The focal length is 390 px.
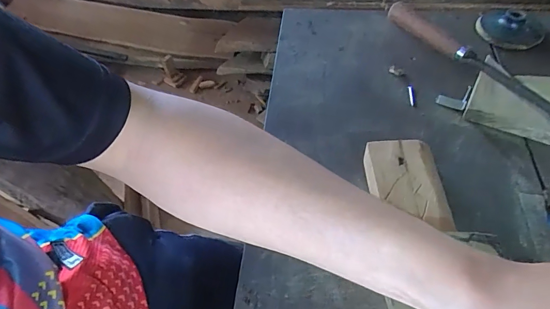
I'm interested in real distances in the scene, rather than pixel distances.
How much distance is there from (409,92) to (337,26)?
171 millimetres

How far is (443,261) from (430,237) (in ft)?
0.045

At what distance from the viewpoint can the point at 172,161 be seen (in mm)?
258

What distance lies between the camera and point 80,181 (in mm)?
953

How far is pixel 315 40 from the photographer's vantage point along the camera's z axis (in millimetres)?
613

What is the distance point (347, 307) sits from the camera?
374mm

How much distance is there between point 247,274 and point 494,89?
38.0cm

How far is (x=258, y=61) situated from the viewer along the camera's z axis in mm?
1467

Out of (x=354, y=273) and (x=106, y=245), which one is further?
(x=106, y=245)

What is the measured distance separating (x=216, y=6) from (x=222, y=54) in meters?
0.311

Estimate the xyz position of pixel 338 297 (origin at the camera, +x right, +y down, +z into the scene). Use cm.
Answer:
(6.1, 13.8, 37.9)

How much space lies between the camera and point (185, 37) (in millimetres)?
1661

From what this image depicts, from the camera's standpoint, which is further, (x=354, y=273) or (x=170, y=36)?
(x=170, y=36)

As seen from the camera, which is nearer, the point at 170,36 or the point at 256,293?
the point at 256,293

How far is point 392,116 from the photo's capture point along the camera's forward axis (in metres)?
0.502

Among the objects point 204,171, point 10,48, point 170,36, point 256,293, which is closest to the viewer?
point 10,48

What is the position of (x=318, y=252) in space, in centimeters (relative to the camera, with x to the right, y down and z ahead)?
(2.6, 6.1, 24.2)

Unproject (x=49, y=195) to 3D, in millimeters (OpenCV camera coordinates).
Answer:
(-543, 97, 912)

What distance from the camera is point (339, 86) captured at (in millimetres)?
535

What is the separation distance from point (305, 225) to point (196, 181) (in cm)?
7.9

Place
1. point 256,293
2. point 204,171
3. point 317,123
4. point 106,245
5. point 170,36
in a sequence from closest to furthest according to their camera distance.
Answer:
point 204,171 → point 256,293 → point 106,245 → point 317,123 → point 170,36

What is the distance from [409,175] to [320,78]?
0.205 metres

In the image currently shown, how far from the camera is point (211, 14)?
1736 millimetres
